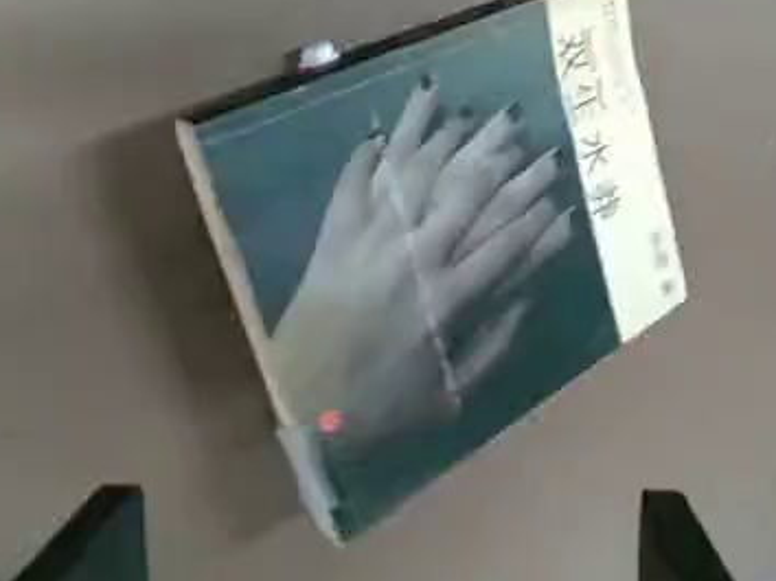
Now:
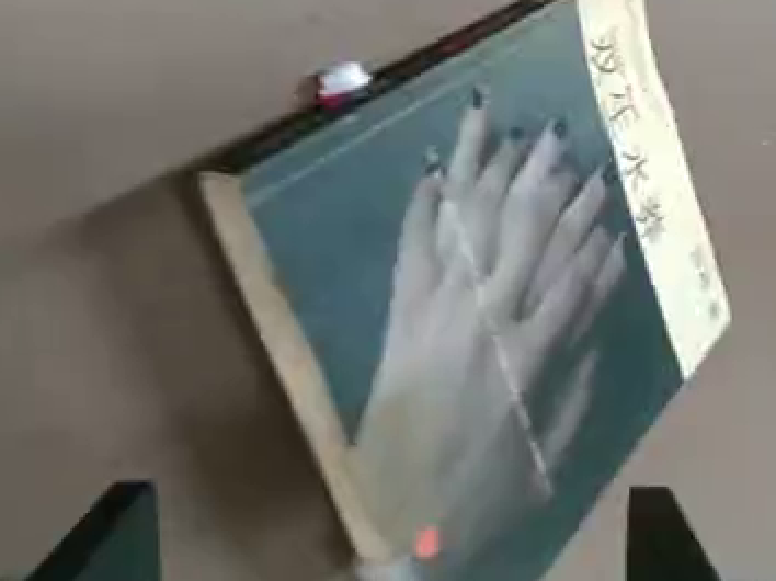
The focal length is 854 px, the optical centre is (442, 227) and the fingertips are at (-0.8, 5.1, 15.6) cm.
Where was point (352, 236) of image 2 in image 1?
[293, 180]
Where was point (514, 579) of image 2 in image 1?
[414, 466]
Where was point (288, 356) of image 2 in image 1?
[229, 265]
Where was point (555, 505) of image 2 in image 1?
[463, 417]
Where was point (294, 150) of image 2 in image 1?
[250, 108]
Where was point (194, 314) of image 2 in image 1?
[176, 227]
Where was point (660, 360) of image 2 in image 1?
[598, 321]
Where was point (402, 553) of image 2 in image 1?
[304, 424]
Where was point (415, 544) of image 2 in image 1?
[319, 421]
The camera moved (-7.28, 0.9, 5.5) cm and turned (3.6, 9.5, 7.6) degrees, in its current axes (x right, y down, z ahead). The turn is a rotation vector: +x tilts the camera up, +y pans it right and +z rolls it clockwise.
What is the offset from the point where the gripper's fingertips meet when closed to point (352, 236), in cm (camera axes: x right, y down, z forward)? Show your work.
In image 1: (293, 180)
Lens distortion: small
Corrected for the turn = (293, 180) rotated by (-3.6, -9.5, -7.6) degrees = (140, 263)
Parallax in x = 140 − 352 = -212 px
Pixels from centre = 140 − 442 = -302 px
Depth = (focal length × move right − pixels from centre × move ahead) / parallax = (854 × (-7.28) − (-302) × 5.5) / (-212) = (-6217.12 − (-1661)) / (-212) = -4556.12 / (-212) = 21.5 cm
Right of the camera = (x − centre x) × depth / focal length = (352 − 442) × 21.5 / 854 = -2.3 cm
Down from the camera = (y − centre y) × depth / focal length = (236 − 227) × 21.5 / 854 = 0.2 cm
From the fingertips = (right, down, depth) − fingertips = (-2.3, 0.2, 21.5) − (-0.8, 5.1, 15.6) = (-1.5, -4.9, 5.9) cm
Between the fingers? no
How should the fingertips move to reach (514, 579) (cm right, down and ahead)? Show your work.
In image 1: (414, 466)
Lens distortion: small
Corrected for the turn = (414, 466) rotated by (-3.6, -9.5, -7.6) degrees = (306, 541)
Parallax in x = 306 − 514 = -208 px
Pixels from centre = 306 − 442 = -136 px
Depth = (focal length × move right − pixels from centre × move ahead) / parallax = (854 × (-7.28) − (-136) × 5.5) / (-208) = (-6217.12 − (-748)) / (-208) = -5469.12 / (-208) = 26.3 cm
Right of the camera = (x − centre x) × depth / focal length = (514 − 442) × 26.3 / 854 = 2.2 cm
Down from the camera = (y − centre y) × depth / focal length = (579 − 227) × 26.3 / 854 = 10.8 cm
From the fingertips = (right, down, depth) − fingertips = (2.2, 10.8, 26.3) − (-0.8, 5.1, 15.6) = (3.0, 5.7, 10.7) cm
Between the fingers? no
